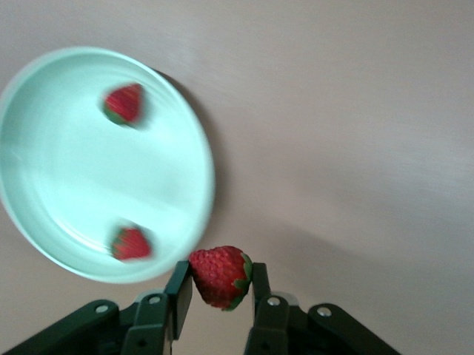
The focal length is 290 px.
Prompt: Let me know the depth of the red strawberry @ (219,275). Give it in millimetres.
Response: The camera sees the red strawberry @ (219,275) at a depth of 137 millimetres.

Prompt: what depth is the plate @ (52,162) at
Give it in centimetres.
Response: The estimated depth of the plate @ (52,162) from the camera is 26.7 centimetres.

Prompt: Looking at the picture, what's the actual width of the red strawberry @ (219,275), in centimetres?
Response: In reality, the red strawberry @ (219,275) is 2.9 centimetres wide.

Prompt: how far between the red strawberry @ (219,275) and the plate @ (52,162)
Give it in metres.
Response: The Euclidean distance from the red strawberry @ (219,275) to the plate @ (52,162) measures 0.220 metres.

